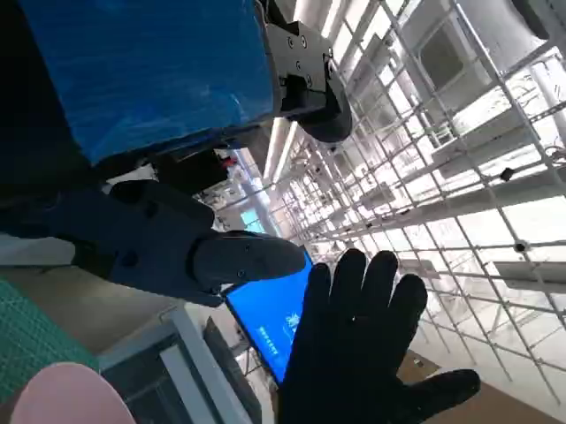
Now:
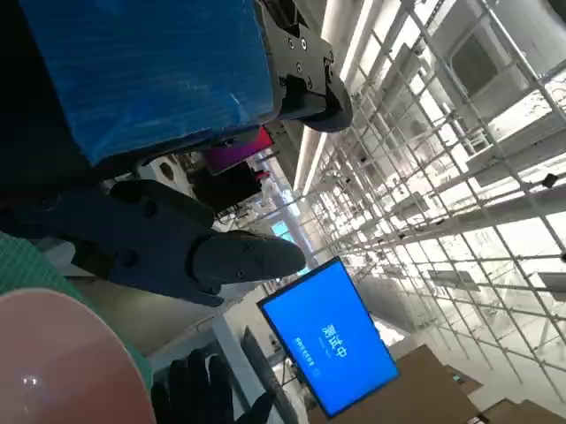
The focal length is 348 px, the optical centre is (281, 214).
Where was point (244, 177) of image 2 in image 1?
[211, 163]
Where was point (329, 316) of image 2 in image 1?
[293, 305]
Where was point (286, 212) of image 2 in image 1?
[255, 200]
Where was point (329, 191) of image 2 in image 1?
[299, 179]
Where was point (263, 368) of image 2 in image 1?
[226, 358]
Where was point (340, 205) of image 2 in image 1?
[309, 194]
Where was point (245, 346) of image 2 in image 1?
[207, 336]
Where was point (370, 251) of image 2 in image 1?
[339, 240]
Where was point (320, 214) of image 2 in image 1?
[290, 202]
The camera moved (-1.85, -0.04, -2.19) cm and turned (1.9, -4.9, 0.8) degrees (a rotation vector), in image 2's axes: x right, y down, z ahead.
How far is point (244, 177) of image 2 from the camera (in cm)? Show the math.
Same point in image 1: (211, 163)
Lens distortion: small
Corrected for the turn = (211, 163) rotated by (-1.9, 4.9, -0.8) degrees = (241, 176)
Disparity in x = 241 − 244 = -3 px, too small to triangulate
Estimated depth ≈ 177.8 cm
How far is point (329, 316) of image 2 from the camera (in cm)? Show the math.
Same point in image 1: (293, 305)
Lens distortion: small
Corrected for the turn = (293, 305) rotated by (-1.9, 4.9, -0.8) degrees = (325, 318)
Disparity in x = 325 − 329 = -4 px, too small to triangulate
Estimated depth ≈ 123.0 cm
